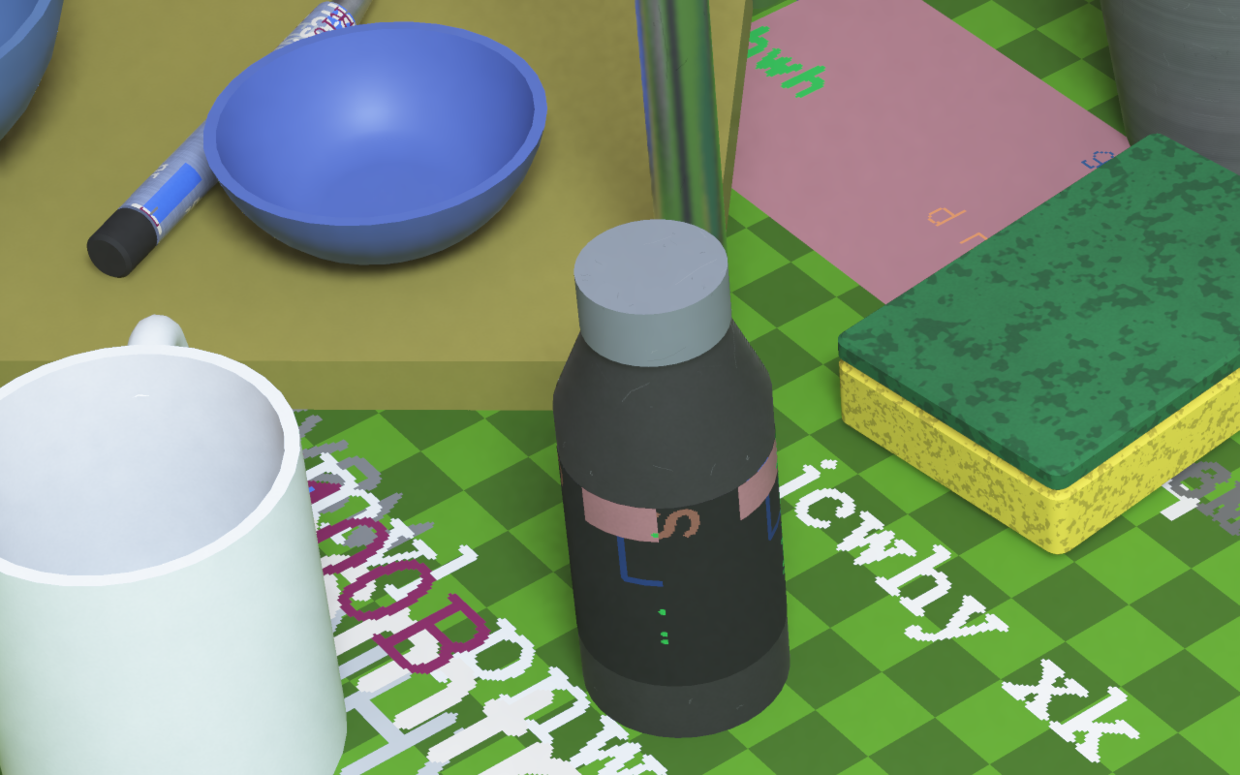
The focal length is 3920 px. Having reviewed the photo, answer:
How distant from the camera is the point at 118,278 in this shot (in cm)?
92.4

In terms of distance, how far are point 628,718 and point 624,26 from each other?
23.7cm

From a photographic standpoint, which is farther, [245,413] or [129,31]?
[129,31]

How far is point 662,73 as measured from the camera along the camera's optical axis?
0.82 m

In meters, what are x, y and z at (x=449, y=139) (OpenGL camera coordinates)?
(-0.041, 0.060, -0.946)

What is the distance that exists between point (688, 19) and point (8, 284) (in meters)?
0.20

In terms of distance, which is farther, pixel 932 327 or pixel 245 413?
pixel 932 327

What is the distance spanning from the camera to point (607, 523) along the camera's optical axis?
2.558 feet

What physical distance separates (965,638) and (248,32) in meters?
0.28

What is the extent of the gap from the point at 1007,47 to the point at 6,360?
26.9 cm

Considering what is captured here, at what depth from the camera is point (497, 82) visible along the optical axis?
0.94 m

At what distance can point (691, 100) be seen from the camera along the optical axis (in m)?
0.83

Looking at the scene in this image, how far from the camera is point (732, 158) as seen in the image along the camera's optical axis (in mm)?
961

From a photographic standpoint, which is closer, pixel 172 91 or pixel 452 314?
pixel 452 314

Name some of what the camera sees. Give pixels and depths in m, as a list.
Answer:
- bottle (670,488): 0.769 m
- sponge (1067,349): 0.860 m

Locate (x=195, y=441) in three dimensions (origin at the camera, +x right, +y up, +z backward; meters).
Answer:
(-0.088, -0.011, -0.813)

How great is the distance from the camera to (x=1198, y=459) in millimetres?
868

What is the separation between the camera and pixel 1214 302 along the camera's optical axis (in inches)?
34.21
